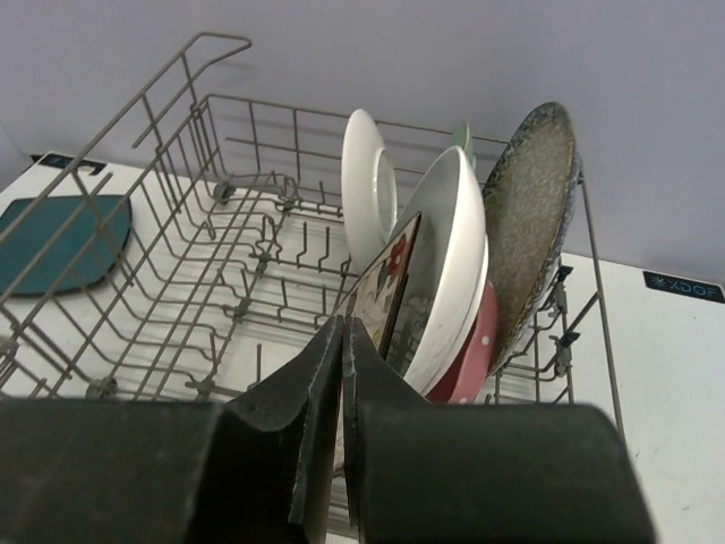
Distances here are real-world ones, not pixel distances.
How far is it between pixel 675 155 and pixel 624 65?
0.458 ft

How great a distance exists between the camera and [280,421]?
66mm

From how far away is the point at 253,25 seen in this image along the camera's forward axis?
52.2 centimetres

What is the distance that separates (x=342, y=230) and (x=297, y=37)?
0.251m

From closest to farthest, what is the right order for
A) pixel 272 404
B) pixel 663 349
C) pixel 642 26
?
pixel 272 404
pixel 642 26
pixel 663 349

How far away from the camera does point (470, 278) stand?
0.229 m

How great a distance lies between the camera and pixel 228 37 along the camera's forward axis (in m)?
0.532

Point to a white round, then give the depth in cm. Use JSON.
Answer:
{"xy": [368, 187], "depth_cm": 45.6}

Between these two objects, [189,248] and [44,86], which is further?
[44,86]

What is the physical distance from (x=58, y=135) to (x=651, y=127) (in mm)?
865

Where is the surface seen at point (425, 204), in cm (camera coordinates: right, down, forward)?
(4.9, -5.8, 35.1)

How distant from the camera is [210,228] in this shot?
2.046 feet

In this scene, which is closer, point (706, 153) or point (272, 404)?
point (272, 404)

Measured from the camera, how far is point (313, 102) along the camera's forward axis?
22.84 inches

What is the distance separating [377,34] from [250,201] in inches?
11.86

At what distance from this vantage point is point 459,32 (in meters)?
0.483

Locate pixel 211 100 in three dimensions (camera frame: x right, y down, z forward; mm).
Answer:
(-207, -243, 601)

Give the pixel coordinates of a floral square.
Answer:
(384, 289)

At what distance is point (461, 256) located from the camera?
0.219 metres
